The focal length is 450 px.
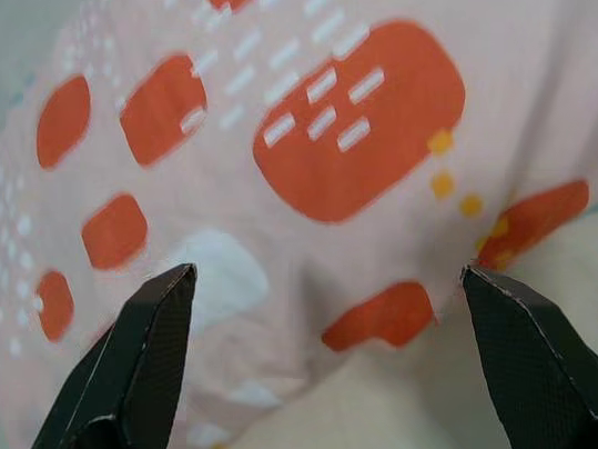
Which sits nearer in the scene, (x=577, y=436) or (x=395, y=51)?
(x=577, y=436)

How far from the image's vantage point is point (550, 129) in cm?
16.4

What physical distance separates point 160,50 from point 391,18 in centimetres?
12.1

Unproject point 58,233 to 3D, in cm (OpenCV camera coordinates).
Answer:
(-14.3, 0.6, 26.5)

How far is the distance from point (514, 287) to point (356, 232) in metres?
0.084

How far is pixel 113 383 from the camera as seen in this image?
0.070 m

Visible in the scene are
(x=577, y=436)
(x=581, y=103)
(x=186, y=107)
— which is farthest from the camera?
(x=186, y=107)

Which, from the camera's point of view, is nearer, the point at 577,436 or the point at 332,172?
the point at 577,436

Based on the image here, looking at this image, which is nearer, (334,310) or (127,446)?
(127,446)

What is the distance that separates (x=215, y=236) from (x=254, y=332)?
0.152ft

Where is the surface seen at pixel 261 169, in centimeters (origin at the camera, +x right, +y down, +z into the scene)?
(-1.6, -2.4, 19.3)

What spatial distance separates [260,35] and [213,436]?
191 millimetres

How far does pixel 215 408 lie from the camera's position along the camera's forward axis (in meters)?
0.211

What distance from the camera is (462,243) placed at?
7.11 inches

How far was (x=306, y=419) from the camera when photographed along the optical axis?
10.81 inches

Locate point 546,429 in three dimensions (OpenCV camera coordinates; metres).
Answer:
(0.042, 0.035, 0.077)

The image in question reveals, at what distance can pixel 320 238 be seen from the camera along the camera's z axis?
0.182 meters

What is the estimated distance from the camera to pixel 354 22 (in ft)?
0.592

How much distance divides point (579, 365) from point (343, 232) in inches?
4.33

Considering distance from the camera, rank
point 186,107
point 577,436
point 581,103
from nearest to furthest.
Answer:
point 577,436 → point 581,103 → point 186,107

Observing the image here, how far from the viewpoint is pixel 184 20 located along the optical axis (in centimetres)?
22.4

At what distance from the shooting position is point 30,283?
0.278m

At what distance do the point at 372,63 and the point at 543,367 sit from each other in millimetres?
132
